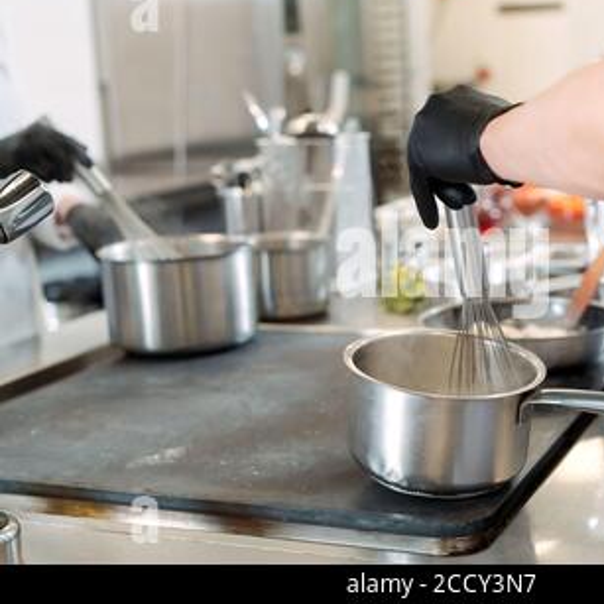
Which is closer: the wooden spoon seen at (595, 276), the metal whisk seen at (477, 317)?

The metal whisk.

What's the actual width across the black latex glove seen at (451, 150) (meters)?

Somewhere near 0.096 m.

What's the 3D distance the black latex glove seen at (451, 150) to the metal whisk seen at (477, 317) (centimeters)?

Best guess: 17.4 cm.

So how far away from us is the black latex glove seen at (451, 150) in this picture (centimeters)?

118.3 cm, roughly.

